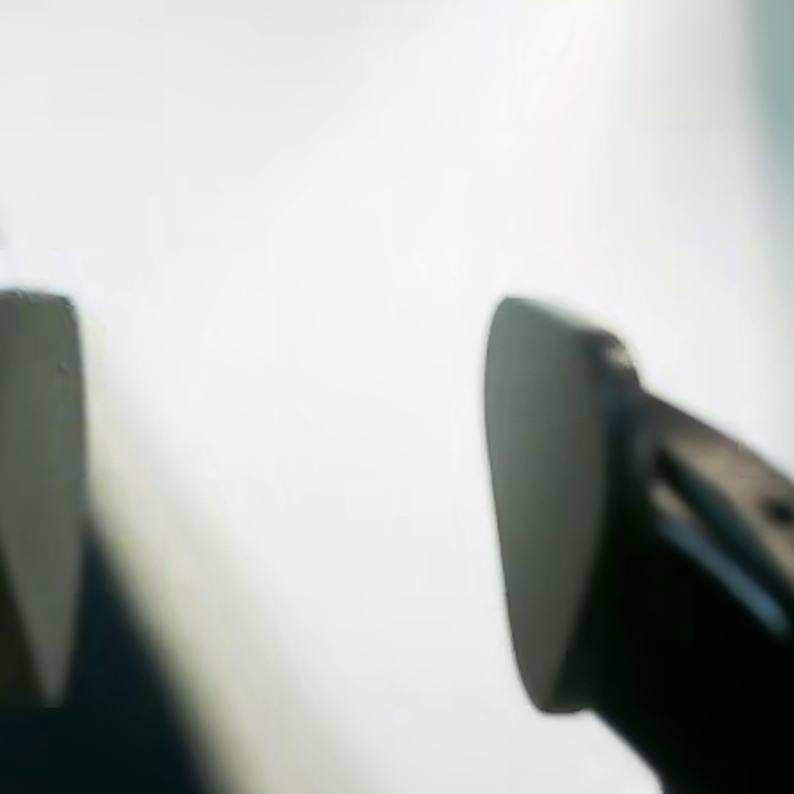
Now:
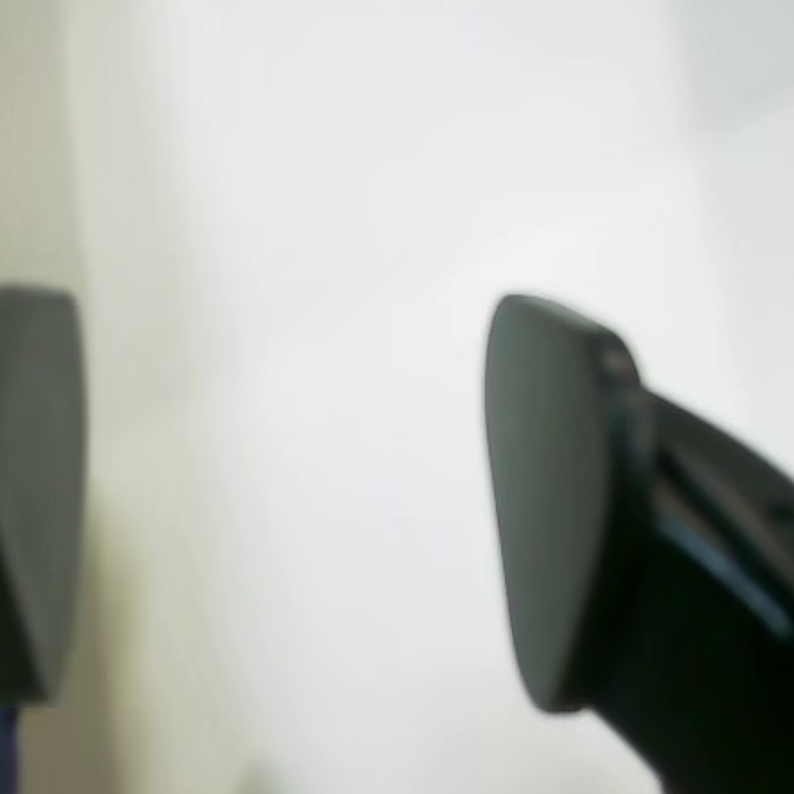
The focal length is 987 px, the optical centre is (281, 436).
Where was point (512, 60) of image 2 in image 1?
hidden
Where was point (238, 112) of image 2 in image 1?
[407, 627]
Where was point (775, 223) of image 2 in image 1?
out of view
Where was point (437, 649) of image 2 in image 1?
out of view
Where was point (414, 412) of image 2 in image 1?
out of view
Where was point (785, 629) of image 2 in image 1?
on the gripper
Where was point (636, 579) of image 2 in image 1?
on the gripper
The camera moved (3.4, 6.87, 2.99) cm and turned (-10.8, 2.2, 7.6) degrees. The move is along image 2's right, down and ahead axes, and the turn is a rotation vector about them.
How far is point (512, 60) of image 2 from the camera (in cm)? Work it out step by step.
In image 1: hidden, so can't triangulate
Depth by eye ≈ 22.7 cm
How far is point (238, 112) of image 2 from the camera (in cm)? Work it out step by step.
In image 1: (407, 627)
Lens distortion: small
Corrected for the turn = (407, 627) rotated by (10.8, -2.2, -7.6) degrees = (378, 423)
Disparity in y = 423 - 112 = 311 px
Pixels from centre = 423 - 436 = -13 px
Depth = (focal length · move down - pixels from centre · move ahead) / disparity = (987 · 6.87 - (-13) · 2.99) / 311 = (6780.69 - (-38.87)) / 311 = 6819.56 / 311 = 21.9 cm
